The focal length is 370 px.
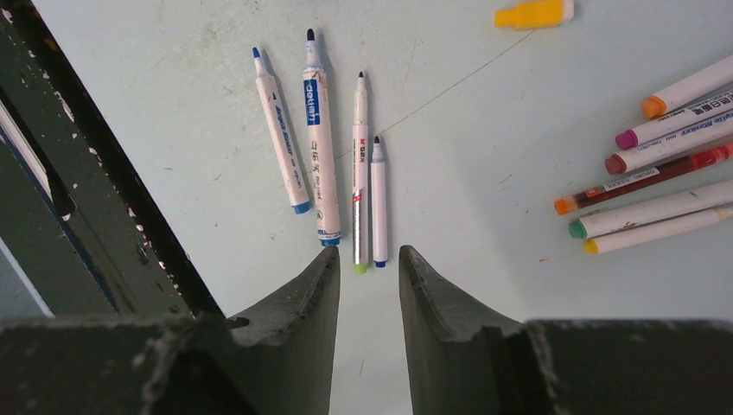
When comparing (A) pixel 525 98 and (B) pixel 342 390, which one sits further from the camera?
(B) pixel 342 390

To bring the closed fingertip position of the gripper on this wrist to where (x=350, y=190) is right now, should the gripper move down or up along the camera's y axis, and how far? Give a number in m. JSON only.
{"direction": "up", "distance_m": 0.030}

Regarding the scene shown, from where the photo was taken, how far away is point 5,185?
11.49 inches

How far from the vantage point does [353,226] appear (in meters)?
0.252

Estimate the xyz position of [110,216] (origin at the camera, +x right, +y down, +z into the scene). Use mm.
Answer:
(-202, 7, 286)

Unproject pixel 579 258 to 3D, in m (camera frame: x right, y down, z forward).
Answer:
(0.135, 0.033, 0.238)

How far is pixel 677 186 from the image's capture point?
0.721 feet

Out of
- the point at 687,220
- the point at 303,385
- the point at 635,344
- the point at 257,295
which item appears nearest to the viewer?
the point at 635,344

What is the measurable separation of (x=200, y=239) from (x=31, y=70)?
0.580ft

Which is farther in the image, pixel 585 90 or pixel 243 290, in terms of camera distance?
pixel 243 290

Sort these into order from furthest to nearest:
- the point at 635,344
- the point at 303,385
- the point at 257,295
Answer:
1. the point at 257,295
2. the point at 303,385
3. the point at 635,344

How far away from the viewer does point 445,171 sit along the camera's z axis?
0.792ft

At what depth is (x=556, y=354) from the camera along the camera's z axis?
3.3cm

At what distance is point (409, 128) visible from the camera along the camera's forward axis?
0.786ft

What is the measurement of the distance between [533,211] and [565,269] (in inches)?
1.75

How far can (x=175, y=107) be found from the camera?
26.3 centimetres

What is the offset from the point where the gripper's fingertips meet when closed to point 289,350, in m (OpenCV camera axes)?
(-0.014, 0.008, -0.083)

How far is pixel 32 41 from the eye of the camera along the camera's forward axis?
0.271 m

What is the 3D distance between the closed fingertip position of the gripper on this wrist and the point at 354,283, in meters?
0.123

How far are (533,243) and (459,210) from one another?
5.2 centimetres

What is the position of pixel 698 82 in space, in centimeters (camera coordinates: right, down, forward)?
(18.0, -6.8, 20.1)

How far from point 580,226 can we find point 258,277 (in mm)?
222

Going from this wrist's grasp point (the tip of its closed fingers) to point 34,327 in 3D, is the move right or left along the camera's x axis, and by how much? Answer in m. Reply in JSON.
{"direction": "left", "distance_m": 0.032}

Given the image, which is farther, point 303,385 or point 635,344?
point 303,385

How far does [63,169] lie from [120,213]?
0.057 metres

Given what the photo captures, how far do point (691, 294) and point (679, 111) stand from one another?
0.115 meters

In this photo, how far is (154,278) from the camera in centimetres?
29.1
